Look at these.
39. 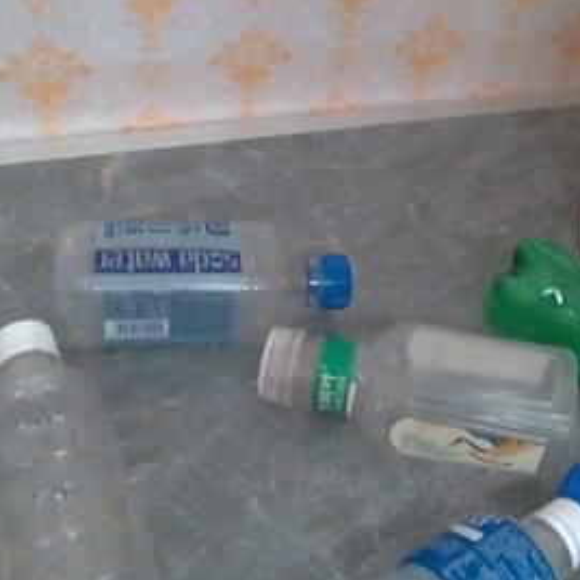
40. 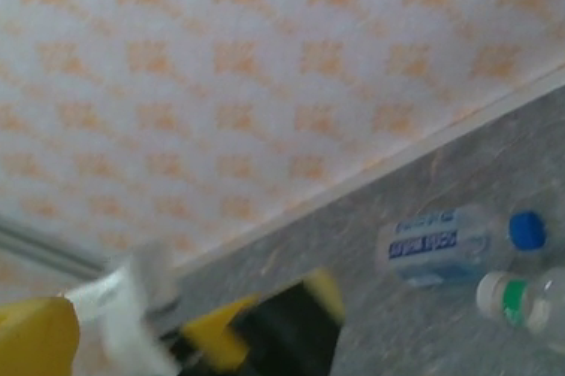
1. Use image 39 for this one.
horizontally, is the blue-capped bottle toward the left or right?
left
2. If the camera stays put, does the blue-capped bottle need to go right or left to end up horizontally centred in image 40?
left
